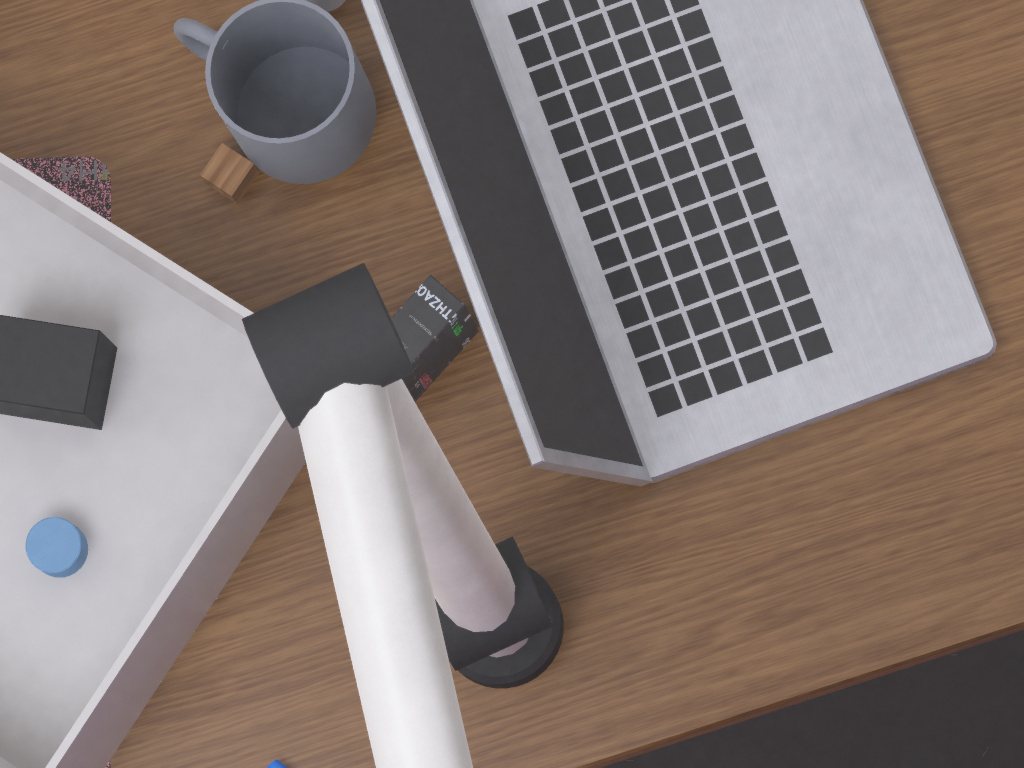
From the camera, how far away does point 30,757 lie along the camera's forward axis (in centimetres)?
245.9

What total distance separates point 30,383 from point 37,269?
100mm

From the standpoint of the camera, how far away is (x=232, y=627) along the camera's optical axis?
8.092ft

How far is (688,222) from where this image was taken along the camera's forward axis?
247.2cm

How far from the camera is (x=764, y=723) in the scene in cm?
334.8

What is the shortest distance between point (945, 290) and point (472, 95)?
0.304m

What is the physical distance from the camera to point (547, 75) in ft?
8.184

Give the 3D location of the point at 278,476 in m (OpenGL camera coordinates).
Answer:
(-0.137, -0.054, -2.433)

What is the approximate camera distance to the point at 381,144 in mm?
2509

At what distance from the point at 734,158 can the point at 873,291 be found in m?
0.116

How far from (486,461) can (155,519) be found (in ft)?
0.661

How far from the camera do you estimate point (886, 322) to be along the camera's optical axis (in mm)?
2452

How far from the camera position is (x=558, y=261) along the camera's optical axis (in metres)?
2.448

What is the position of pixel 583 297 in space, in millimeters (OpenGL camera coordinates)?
(43, 52, -2470)
